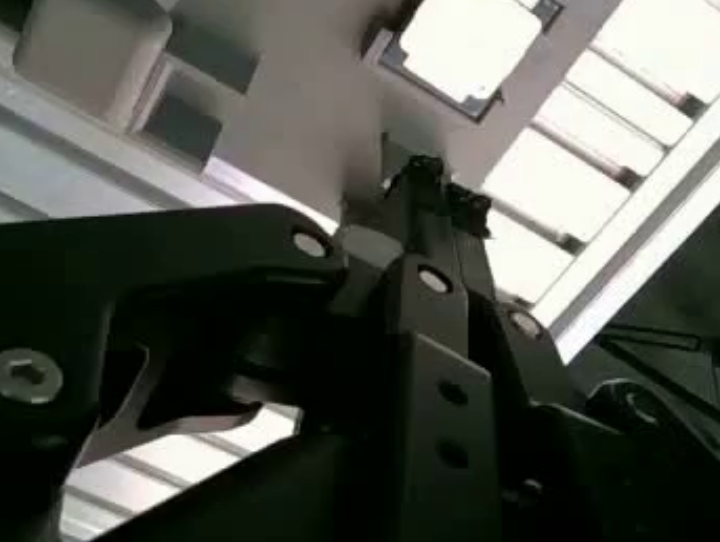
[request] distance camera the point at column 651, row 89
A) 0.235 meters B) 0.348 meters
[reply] B
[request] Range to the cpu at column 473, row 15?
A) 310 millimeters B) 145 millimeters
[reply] A
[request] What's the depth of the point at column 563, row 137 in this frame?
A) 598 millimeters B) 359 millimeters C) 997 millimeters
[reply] B
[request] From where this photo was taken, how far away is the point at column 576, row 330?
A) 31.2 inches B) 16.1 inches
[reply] B
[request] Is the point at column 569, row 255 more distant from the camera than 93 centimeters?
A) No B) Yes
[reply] A
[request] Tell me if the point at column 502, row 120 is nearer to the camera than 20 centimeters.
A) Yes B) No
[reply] B
